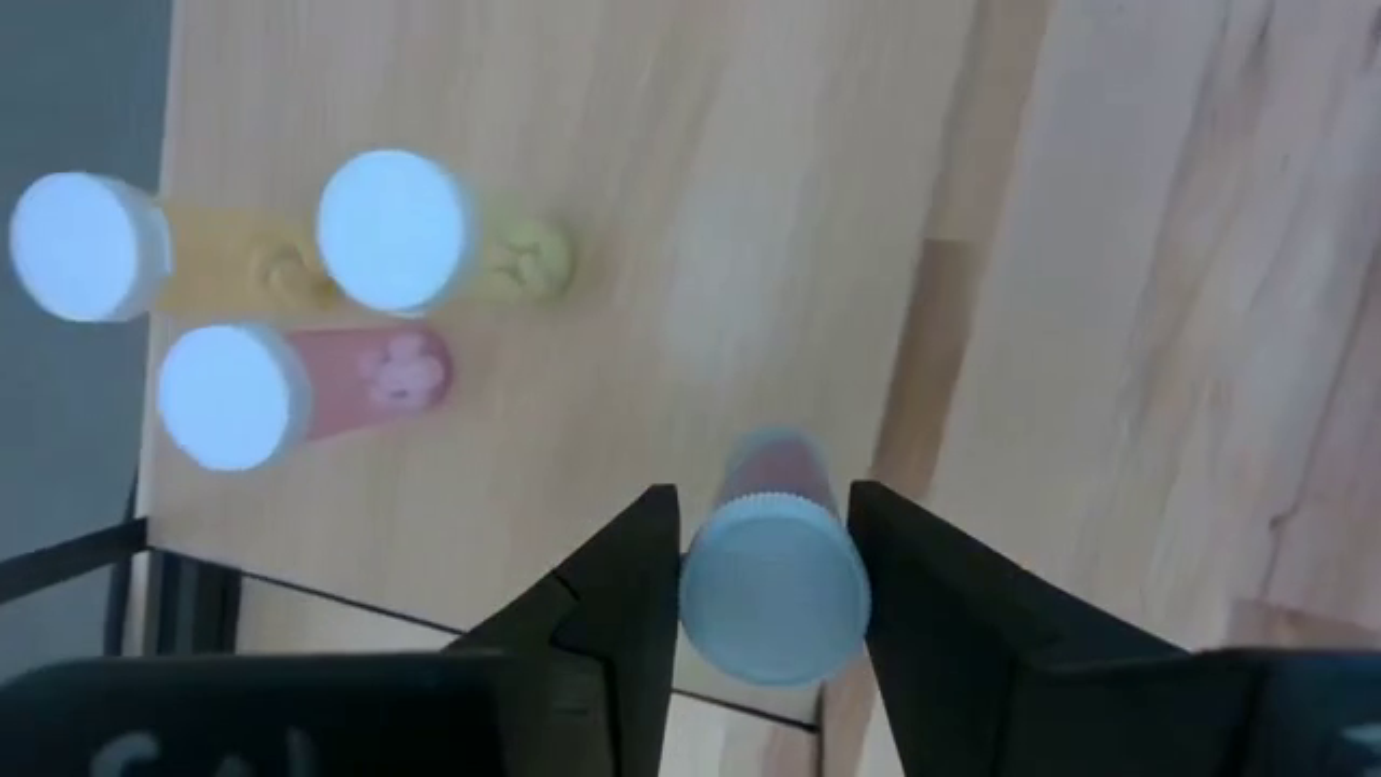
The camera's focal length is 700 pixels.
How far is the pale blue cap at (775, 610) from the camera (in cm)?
9.6
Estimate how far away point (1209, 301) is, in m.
0.194
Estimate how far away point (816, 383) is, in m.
0.172
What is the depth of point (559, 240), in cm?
17.2
